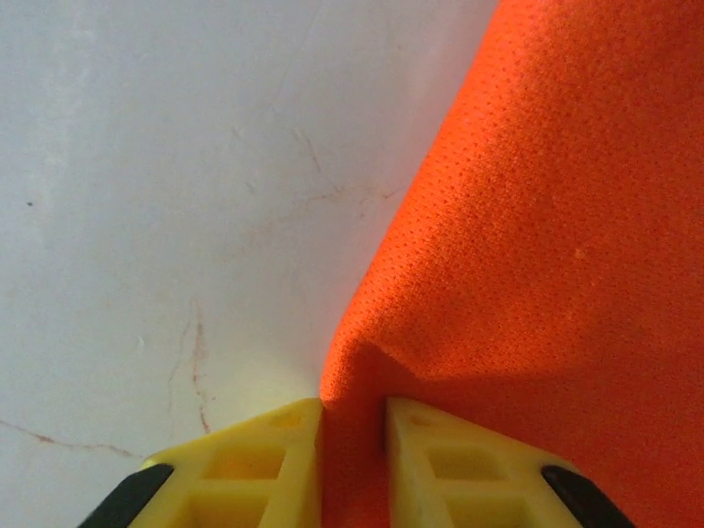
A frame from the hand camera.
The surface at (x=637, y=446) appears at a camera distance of 3.7 in.
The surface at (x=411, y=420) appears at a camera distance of 3.1 in.
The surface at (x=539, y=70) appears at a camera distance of 2.6 in.
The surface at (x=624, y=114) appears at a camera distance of 2.7 in.
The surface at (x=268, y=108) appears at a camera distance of 2.9 in.
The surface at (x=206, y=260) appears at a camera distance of 3.2 in.
